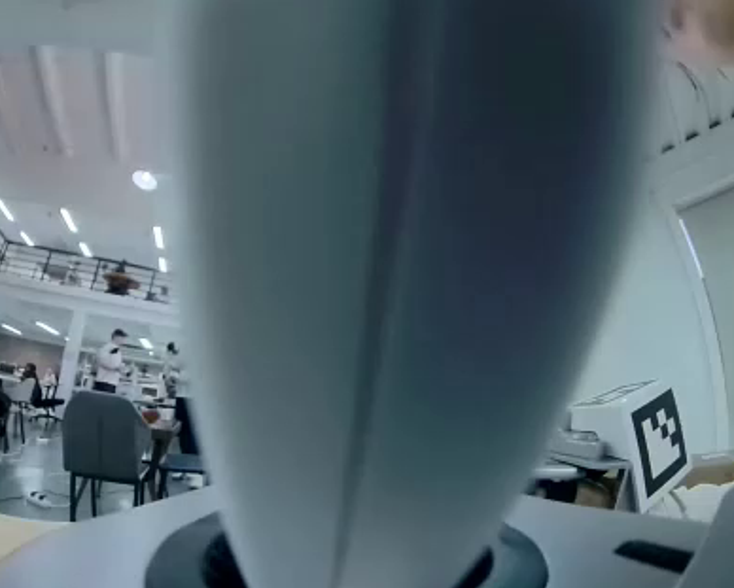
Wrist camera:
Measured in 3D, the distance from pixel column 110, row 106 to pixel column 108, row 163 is 166 centimetres.
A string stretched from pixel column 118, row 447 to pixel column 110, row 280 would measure 564 centimetres.
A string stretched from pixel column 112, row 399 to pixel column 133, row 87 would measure 532 centimetres.
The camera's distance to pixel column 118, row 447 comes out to 91 centimetres.
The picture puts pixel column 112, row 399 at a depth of 94 centimetres.
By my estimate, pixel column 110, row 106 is 342 centimetres from the camera.
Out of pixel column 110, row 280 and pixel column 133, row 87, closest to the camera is pixel column 133, row 87.
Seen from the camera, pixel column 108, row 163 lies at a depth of 455 centimetres.
